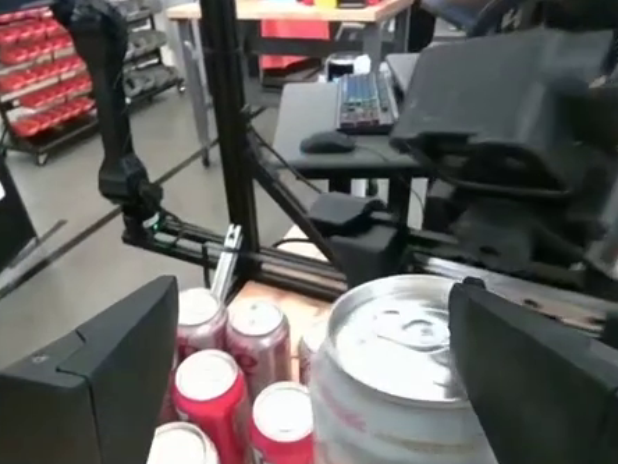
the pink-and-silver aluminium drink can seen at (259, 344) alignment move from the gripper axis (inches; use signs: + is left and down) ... +1.3, +8.3
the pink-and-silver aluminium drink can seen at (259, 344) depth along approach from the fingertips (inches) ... 10.8
